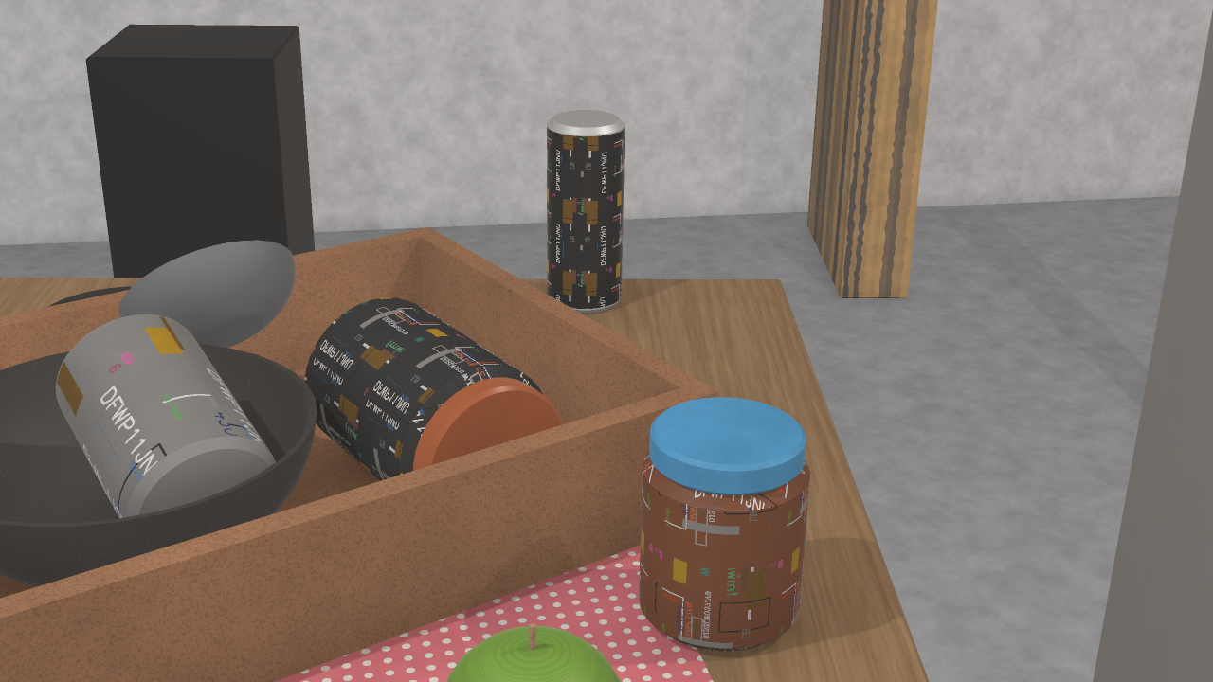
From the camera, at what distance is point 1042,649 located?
2.238 m

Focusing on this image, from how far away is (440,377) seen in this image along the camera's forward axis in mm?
733

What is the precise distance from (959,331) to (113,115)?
1.855 m

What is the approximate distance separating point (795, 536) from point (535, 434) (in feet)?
0.440

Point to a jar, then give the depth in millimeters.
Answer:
[416,389], 734 millimeters

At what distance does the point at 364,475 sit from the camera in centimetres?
81.7

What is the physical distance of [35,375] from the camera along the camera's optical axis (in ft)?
2.592

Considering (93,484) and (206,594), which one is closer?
(206,594)

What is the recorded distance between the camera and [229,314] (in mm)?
806

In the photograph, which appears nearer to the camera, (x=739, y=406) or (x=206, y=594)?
(x=206, y=594)

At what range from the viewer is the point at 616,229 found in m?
1.023

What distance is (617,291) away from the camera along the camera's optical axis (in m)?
1.044

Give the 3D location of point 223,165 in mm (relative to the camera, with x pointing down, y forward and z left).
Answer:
(-329, 2776, 718)

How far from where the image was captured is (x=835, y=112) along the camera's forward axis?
11.724 feet

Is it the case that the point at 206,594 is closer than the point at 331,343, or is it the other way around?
the point at 206,594

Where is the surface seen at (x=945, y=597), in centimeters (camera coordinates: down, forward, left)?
(40.8, 236.3, -54.0)

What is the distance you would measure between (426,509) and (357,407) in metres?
0.111

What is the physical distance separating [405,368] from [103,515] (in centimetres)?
17.6
